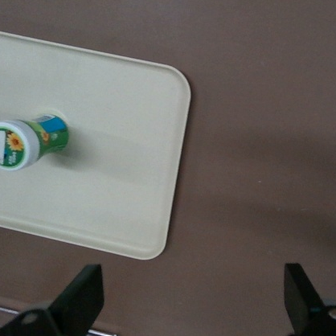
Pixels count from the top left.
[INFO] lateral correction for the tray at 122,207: left
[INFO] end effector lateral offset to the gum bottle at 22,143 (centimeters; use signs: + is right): -19.5
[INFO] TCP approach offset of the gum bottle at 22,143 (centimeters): 17.9
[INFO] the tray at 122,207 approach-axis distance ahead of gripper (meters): 0.267
